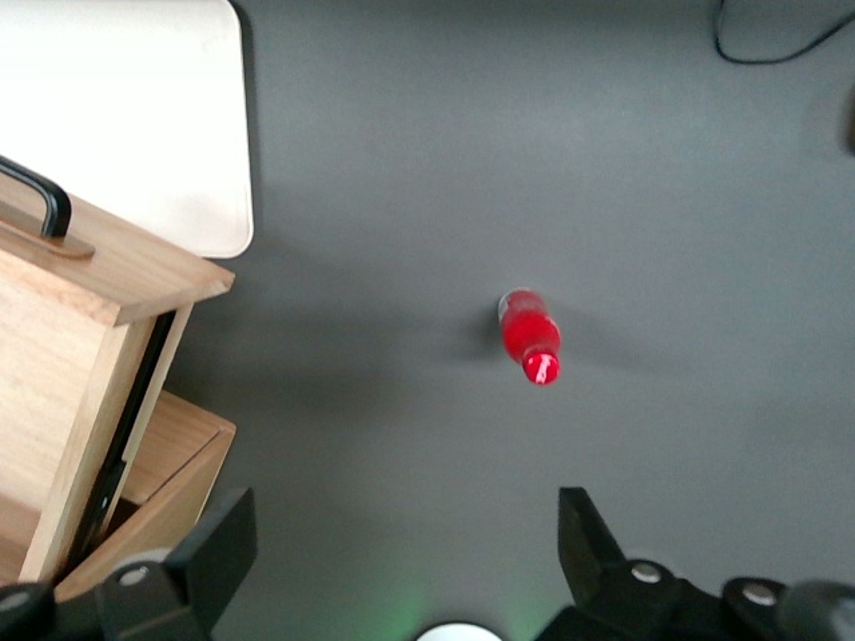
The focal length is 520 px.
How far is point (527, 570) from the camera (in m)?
0.682
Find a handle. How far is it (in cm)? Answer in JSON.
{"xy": [58, 200], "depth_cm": 31.7}
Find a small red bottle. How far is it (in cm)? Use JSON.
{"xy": [529, 330], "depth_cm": 45.0}
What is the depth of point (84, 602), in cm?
10.1
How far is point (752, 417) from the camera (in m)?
0.607
